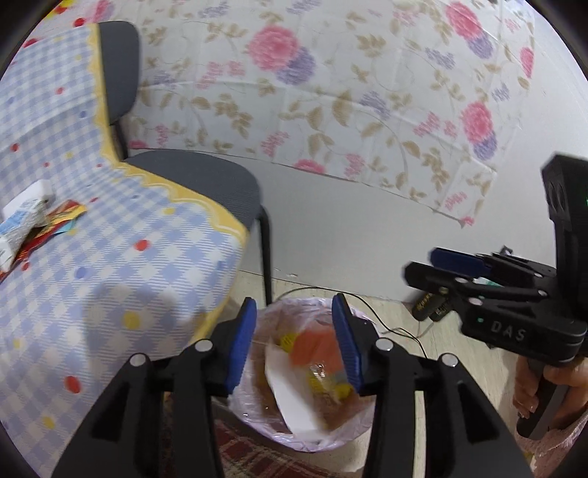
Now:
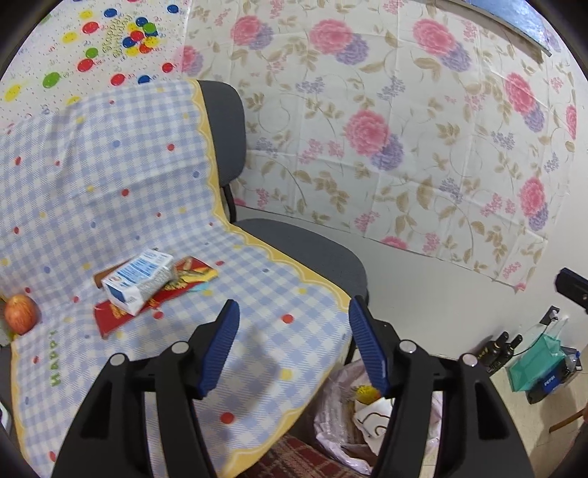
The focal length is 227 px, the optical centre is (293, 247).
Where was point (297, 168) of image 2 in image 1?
[194, 95]
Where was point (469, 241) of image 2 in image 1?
[401, 164]
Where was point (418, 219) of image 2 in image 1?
[336, 137]
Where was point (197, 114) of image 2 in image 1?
[90, 54]
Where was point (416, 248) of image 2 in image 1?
[336, 172]
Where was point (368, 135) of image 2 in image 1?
[274, 50]
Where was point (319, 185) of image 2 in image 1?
[219, 110]
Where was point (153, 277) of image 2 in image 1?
[21, 224]
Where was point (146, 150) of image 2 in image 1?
[36, 99]
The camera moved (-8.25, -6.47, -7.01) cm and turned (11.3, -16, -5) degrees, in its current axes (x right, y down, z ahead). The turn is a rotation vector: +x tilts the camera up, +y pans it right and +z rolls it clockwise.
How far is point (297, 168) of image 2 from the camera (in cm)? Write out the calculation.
Same point in image 1: (194, 95)
Lens distortion: too large to triangulate
Depth by eye ≈ 57.7 cm
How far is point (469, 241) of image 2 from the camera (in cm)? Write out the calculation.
Same point in image 1: (401, 164)
Lens distortion: too large to triangulate
Depth by eye ≈ 46.9 cm
